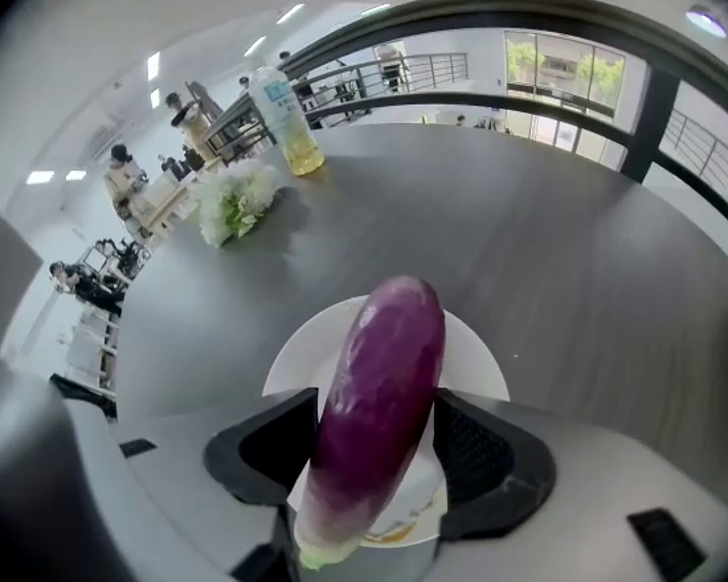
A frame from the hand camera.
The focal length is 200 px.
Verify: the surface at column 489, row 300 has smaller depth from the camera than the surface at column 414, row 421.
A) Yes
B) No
B
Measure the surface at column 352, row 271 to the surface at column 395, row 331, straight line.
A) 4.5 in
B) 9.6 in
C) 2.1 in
A
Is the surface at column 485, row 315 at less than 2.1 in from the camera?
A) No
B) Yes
A
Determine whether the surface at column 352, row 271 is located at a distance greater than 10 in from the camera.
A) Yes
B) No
B
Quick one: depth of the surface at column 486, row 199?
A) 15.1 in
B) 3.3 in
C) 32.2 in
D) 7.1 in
D
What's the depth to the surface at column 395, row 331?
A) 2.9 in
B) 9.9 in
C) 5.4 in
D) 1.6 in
A
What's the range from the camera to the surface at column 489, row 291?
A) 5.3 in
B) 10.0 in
A
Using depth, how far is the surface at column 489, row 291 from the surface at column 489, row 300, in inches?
0.3 in
